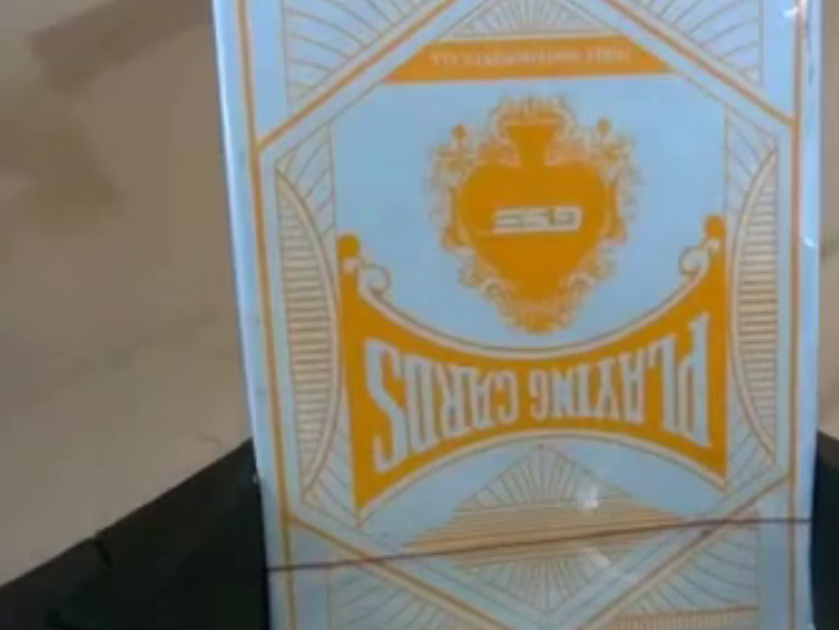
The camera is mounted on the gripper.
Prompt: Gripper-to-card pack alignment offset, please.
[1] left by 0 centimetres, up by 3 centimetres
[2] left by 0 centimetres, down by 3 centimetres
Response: 1

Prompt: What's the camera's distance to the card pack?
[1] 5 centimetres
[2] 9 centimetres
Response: 2

